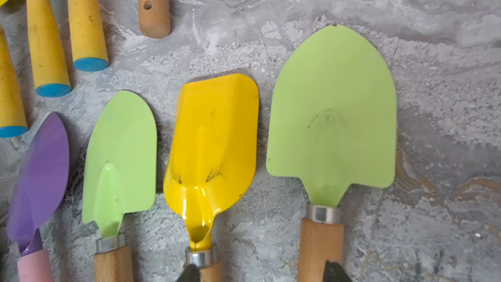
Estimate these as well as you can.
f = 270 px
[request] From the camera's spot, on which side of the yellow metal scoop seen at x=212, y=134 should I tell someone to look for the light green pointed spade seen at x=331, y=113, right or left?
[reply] right
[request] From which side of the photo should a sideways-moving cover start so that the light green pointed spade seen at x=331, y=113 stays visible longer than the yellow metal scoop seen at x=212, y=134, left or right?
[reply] left
